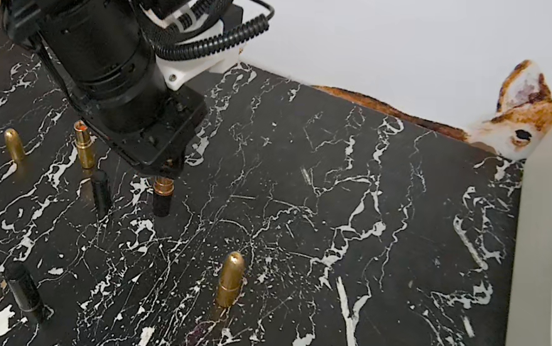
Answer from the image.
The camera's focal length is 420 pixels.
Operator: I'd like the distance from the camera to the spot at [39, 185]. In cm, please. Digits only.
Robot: 44.4
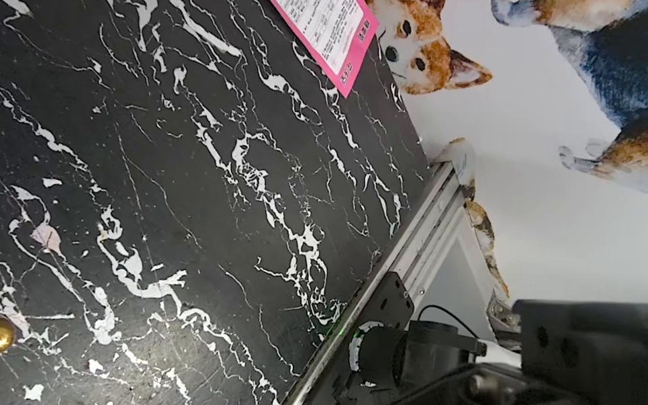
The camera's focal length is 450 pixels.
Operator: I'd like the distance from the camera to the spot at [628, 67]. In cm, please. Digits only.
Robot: 47.7
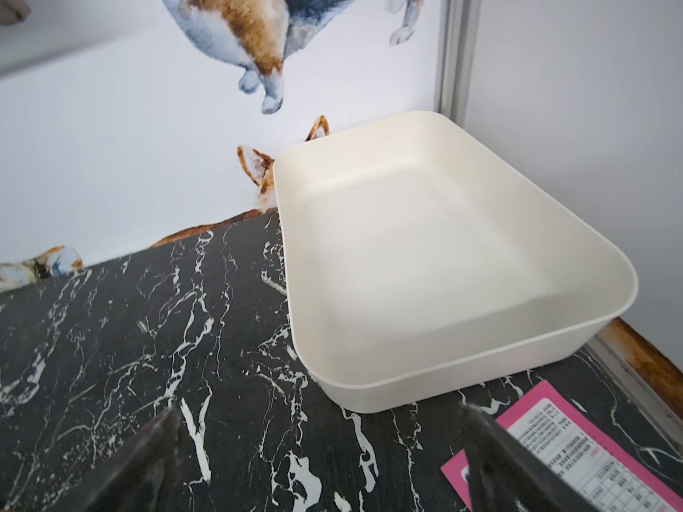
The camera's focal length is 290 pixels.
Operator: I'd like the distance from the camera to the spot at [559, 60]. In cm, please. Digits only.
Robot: 29.2
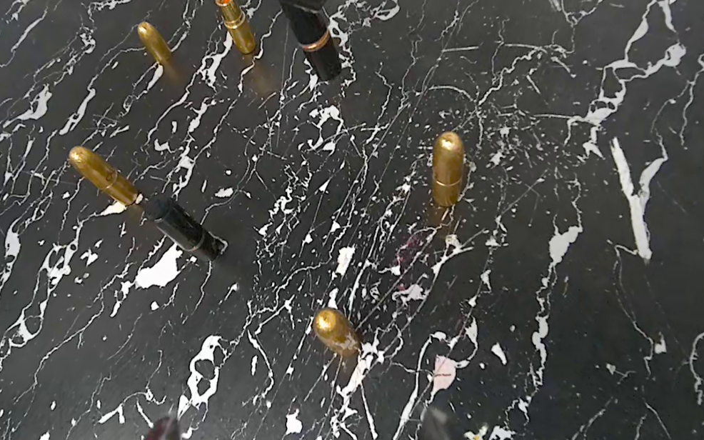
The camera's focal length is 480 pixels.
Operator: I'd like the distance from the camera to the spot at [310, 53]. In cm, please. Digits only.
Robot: 28.3
